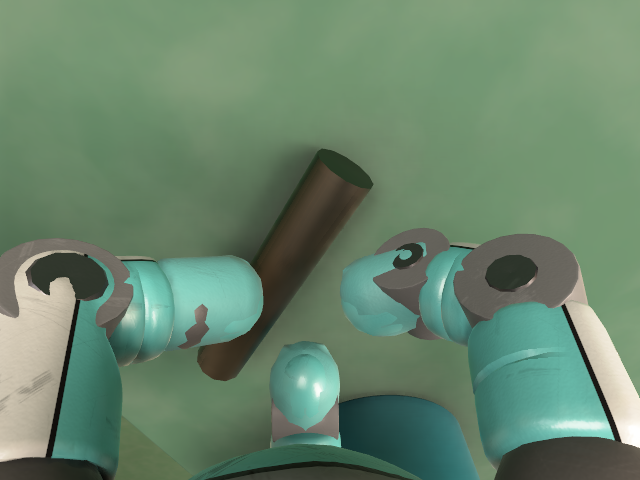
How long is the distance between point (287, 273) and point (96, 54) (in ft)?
0.270

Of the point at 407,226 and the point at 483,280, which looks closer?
the point at 483,280

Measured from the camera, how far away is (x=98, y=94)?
11.3cm

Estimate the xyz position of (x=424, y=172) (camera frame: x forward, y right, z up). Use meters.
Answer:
(0.131, 0.035, 0.023)

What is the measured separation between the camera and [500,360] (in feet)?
0.216

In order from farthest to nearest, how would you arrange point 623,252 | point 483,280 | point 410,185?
point 623,252 > point 410,185 > point 483,280

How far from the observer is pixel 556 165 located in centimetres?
13.2

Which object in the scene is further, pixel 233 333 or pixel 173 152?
pixel 173 152

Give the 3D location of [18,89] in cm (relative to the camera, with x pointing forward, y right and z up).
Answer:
(11.1, -8.5, 4.3)

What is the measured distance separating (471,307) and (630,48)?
9.7 cm

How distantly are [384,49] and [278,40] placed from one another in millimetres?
29

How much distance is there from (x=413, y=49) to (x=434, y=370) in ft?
0.483

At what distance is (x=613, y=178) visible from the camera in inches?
5.35

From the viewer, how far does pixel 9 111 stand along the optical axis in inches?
4.49

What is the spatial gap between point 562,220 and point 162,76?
0.472 feet

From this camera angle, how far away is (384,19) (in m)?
0.105

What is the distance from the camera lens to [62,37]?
0.341 ft

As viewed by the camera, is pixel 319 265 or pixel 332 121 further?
pixel 319 265

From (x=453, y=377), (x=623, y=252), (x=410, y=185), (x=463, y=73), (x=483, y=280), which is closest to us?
(x=483, y=280)

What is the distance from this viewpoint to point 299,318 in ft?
0.551

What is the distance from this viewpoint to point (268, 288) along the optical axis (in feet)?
0.433

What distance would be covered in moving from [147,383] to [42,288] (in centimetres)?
14.1

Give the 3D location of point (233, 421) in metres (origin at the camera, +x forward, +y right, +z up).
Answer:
(0.210, -0.046, -0.097)
